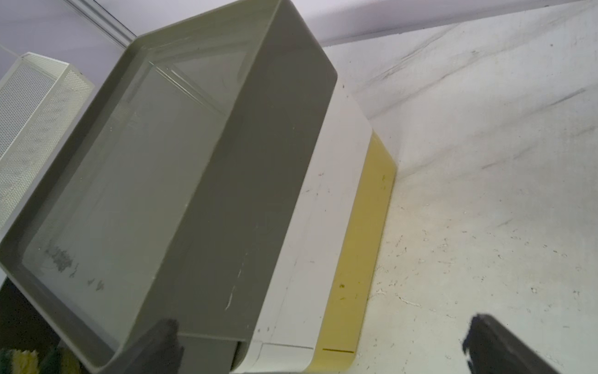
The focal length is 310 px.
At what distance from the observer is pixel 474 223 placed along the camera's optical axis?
270mm

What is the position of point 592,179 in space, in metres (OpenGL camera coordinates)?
(0.236, 0.005, -0.232)

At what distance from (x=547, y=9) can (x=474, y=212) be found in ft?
0.75

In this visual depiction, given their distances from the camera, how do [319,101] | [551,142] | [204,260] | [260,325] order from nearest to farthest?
1. [204,260]
2. [260,325]
3. [319,101]
4. [551,142]

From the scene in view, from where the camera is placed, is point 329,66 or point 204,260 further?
point 329,66

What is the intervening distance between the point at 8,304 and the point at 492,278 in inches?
14.70

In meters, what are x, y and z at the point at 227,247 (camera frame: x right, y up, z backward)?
(-0.035, -0.027, -0.159)

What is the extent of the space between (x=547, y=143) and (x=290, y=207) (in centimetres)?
24.0

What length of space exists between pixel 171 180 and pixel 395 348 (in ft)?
0.73

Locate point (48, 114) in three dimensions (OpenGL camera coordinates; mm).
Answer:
(-418, 115, -542)

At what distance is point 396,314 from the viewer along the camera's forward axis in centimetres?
28.0

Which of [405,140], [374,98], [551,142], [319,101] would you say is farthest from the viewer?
[374,98]

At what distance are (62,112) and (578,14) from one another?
751mm

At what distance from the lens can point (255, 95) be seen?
162 mm

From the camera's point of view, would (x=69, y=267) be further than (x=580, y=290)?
No

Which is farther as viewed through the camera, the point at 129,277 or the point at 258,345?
the point at 258,345

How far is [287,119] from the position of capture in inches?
7.25

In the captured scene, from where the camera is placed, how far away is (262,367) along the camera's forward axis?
0.633ft

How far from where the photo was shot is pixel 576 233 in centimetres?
22.7

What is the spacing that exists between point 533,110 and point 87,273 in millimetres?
367

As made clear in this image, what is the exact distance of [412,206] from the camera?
30.7 cm

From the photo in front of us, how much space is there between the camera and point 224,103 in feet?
0.57

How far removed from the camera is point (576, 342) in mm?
208
